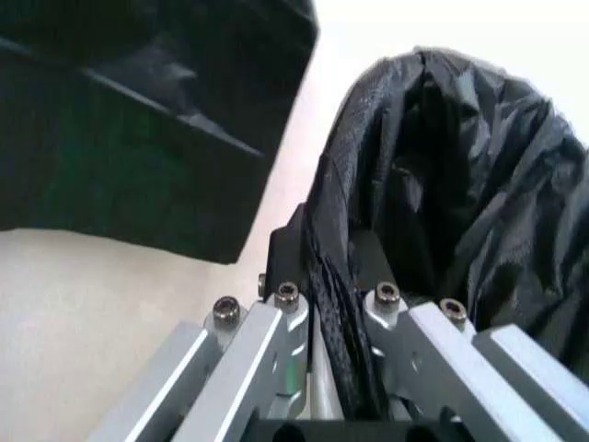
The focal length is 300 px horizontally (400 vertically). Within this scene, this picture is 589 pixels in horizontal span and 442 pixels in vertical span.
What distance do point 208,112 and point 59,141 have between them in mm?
126

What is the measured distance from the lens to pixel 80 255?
0.322 meters

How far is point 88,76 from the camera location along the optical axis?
23.6cm

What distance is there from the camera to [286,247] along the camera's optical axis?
0.363ft

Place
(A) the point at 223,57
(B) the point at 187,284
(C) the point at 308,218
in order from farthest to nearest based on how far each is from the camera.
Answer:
(B) the point at 187,284 > (A) the point at 223,57 > (C) the point at 308,218

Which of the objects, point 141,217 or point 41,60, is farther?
point 141,217

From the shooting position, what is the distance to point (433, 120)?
0.151m

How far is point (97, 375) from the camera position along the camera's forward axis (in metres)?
0.405

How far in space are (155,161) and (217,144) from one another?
63mm

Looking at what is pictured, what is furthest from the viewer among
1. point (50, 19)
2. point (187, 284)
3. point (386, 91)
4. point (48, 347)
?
point (187, 284)

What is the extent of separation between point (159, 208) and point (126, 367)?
0.228 metres

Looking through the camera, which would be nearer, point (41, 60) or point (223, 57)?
point (41, 60)

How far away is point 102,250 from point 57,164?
0.106 meters

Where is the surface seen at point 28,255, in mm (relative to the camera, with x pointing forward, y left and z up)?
(290, 261, -24)

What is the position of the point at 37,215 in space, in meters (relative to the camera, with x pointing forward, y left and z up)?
(0.262, 0.227, 0.005)

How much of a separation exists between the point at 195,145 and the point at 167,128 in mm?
30

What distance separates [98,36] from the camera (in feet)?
0.747

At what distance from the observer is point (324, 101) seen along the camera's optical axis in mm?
456

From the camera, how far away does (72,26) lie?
0.212 metres

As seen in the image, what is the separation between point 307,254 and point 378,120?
0.196ft

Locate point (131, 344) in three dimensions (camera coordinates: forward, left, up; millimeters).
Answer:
(418, 229, -129)

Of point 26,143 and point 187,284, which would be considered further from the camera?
point 187,284

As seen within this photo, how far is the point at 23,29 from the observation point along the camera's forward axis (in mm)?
194
